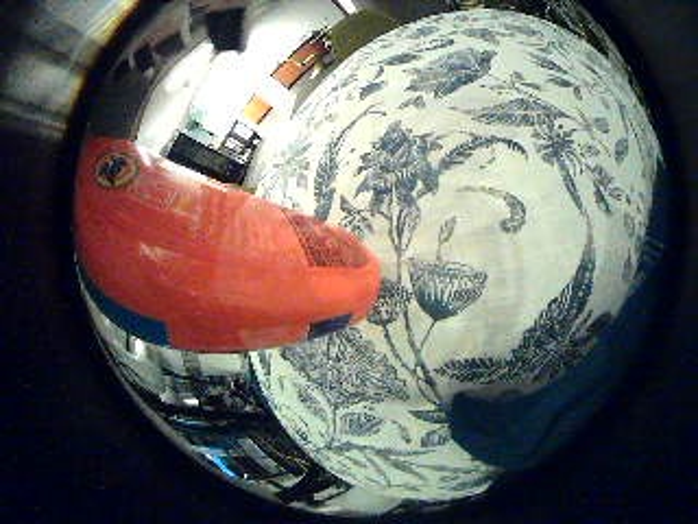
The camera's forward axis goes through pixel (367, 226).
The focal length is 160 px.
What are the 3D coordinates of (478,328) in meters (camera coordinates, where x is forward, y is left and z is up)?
(0.064, -0.054, -0.056)

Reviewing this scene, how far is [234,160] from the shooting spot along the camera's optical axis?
2.805m

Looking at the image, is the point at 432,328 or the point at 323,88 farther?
the point at 323,88

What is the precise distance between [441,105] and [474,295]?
0.142m

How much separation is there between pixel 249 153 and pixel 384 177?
4428 millimetres

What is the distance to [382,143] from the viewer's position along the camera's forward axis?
0.442 feet

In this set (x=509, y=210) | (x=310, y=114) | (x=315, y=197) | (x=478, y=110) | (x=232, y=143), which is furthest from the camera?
(x=232, y=143)

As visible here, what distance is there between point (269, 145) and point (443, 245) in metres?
3.628

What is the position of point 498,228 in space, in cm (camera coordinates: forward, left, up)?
(7.4, -6.7, -0.5)

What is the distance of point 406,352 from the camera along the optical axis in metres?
0.077

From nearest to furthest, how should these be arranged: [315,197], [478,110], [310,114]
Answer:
[478,110]
[315,197]
[310,114]

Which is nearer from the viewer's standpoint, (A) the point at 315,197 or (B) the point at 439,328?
(B) the point at 439,328

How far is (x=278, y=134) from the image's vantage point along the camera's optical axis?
272.2 centimetres

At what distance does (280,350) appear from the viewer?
12.6 centimetres

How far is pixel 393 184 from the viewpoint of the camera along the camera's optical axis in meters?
0.117

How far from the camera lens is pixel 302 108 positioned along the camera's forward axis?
0.276 m

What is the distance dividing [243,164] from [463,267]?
14.100ft

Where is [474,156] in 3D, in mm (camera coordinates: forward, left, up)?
(92, -66, 40)

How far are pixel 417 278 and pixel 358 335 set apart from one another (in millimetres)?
56

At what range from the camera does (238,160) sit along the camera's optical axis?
9.523 ft

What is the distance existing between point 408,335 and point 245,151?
14.931 feet

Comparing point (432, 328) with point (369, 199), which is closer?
point (432, 328)

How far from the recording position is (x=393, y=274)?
0.097 metres
